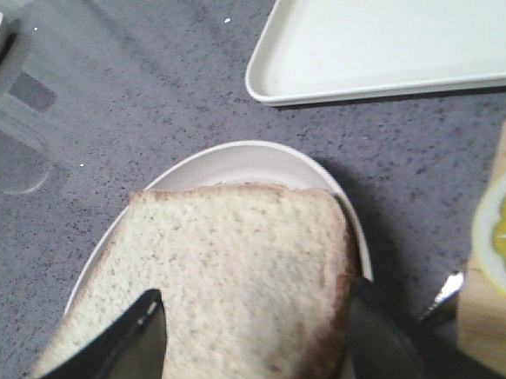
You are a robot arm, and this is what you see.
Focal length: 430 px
offset to the white tray located at <322, 49>, gripper frame (cm; positive means left and up and forward): [-4.1, +6.3, +19.2]
the bread located at <245, 261> distance along gripper axis (cm): 5.7
lateral and vertical end effector move to the white plate located at <243, 161> (cm; use signs: + is left and up): [+0.9, +0.6]
the white plate located at <243, 161> depth (cm): 24.1
side shift to align with the bread located at <245, 261> (cm; positive means left): +0.6
